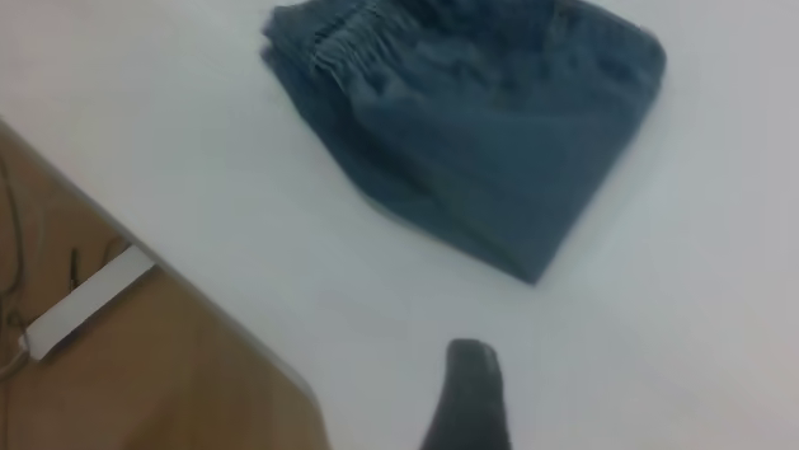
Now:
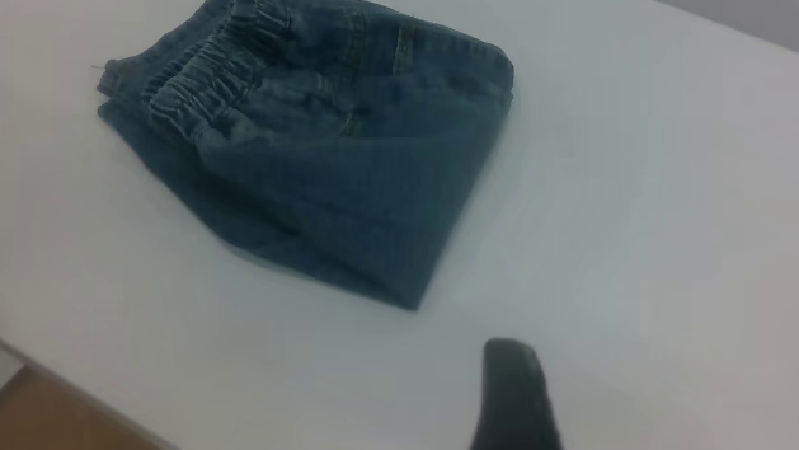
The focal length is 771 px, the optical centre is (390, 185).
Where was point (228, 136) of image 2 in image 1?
[380, 93]
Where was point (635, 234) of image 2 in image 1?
[770, 244]
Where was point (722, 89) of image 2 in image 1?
out of view
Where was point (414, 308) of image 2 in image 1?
[533, 283]
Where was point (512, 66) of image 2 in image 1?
[666, 56]
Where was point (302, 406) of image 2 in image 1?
[417, 355]
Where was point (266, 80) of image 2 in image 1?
[420, 43]
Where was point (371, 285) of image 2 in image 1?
[496, 254]
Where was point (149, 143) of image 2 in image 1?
[305, 89]
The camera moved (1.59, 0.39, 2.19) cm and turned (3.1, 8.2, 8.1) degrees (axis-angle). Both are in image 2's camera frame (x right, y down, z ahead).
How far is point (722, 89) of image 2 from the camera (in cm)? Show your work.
Match in image 1: out of view, so can't triangulate
Depth by eye ≈ 66.8 cm
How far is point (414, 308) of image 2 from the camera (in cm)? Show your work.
Match in image 1: (533, 283)
Lens distortion: small
With the camera's turn undone = (533, 283) rotated by (-3.1, -8.2, -8.1) degrees = (437, 310)
Shift in x = 437 − 414 = 23 px
Pixels from centre = 437 − 390 = 47 px
Depth = (focal length × move right − pixels from centre × move ahead) ÷ shift = (771 × 1.59 − 47 × 2.19) ÷ 23 = (1225.89 − 102.93) ÷ 23 = 1122.96 ÷ 23 = 48.8 cm
